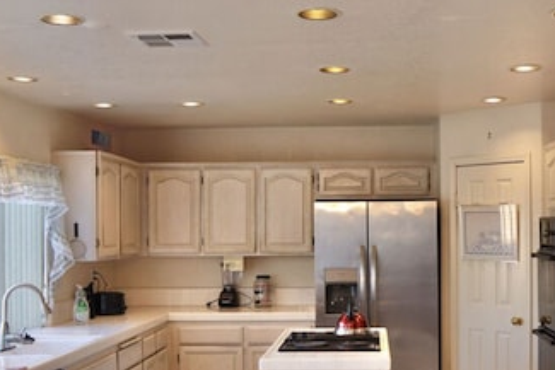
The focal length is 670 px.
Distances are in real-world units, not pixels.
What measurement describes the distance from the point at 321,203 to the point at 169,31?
2.33 metres

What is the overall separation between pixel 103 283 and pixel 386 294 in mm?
2288

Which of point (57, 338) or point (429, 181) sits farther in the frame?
point (429, 181)

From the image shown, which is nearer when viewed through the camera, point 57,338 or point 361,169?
point 57,338

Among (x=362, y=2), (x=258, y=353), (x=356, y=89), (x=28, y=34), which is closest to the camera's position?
(x=362, y=2)

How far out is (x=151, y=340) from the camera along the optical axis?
484 centimetres

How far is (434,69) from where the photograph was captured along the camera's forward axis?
11.4 ft

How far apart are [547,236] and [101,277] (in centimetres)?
344

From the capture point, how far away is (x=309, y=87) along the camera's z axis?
161 inches

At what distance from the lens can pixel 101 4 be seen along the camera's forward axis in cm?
262

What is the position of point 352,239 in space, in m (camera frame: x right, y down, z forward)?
(0.56, 0.41, 4.92)

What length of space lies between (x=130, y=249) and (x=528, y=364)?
9.97 ft

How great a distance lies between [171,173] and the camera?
5509mm

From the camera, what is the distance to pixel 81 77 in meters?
3.86

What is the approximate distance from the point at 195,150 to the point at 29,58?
8.07 ft

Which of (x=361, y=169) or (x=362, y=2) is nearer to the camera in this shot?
(x=362, y=2)

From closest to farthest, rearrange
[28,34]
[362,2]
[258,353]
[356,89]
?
[362,2], [28,34], [356,89], [258,353]

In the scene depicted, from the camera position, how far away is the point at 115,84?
13.3 ft

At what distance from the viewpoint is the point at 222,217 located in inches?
213

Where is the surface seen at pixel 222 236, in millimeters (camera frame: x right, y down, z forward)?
(-423, 411, 5399)

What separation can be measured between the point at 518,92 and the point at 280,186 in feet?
6.72

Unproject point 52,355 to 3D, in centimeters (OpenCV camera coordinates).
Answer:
(-115, 88, 357)

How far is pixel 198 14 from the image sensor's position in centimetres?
271
